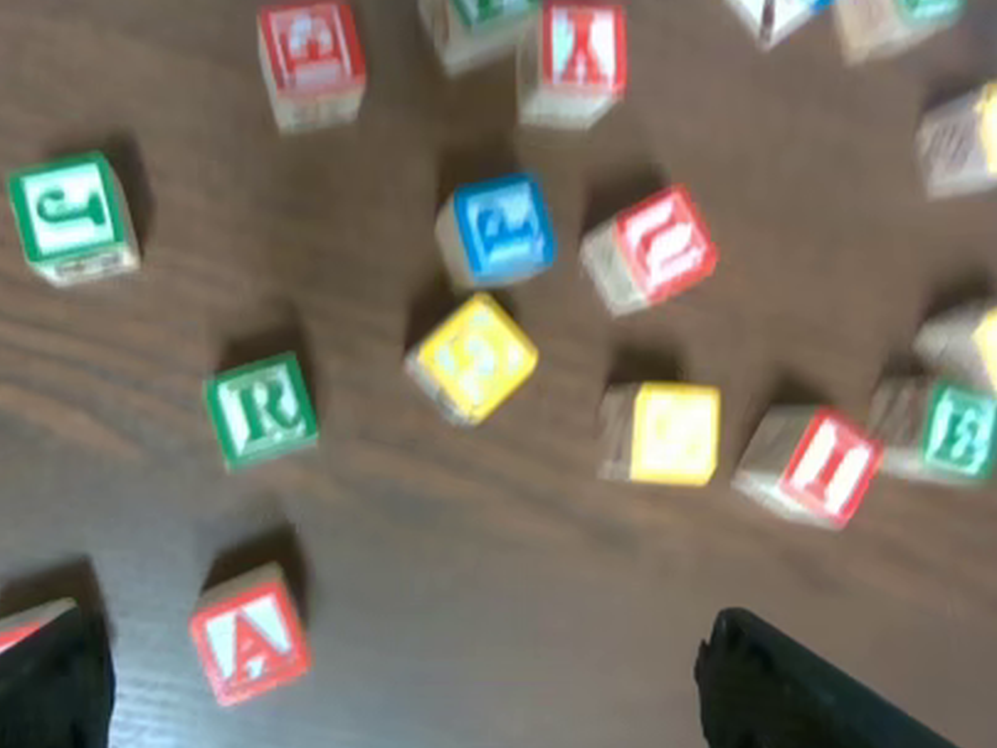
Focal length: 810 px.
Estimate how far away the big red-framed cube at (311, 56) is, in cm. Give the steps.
True size ~ 4.0 cm
Edges: (301, 3), (325, 124)
Apparent size = sqrt((325 - 301)**2 + (124 - 3)**2) = 123 px
Distance = focal length * true size / apparent size = 810 * 4.0 / 123 = 26.3 cm
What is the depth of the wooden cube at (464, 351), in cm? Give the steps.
True size ~ 3.2 cm
Edges: (440, 324), (505, 398)
Apparent size = sqrt((505 - 440)**2 + (398 - 324)**2) = 98 px
Distance = focal length * true size / apparent size = 810 * 3.2 / 98 = 26.4 cm
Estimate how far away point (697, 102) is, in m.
0.313
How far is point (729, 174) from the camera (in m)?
0.313
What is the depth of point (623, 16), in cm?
27.9
